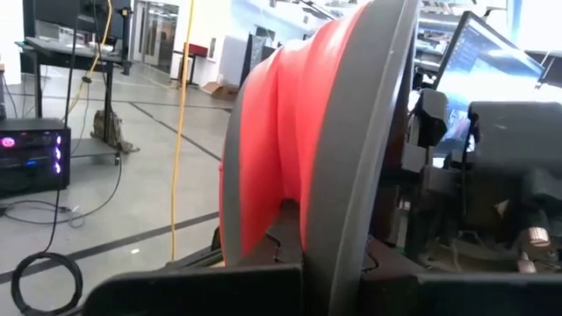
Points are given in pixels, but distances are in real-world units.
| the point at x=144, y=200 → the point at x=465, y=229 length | 8ft. |
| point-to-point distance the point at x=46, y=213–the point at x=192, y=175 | 4ft. |
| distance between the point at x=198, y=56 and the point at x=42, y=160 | 12ft. |
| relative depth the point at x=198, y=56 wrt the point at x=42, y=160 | 10ft. |
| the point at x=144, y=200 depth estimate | 8ft. |
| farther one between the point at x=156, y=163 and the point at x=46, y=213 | The point at x=156, y=163. |
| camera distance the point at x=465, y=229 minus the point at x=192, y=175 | -9ft. |
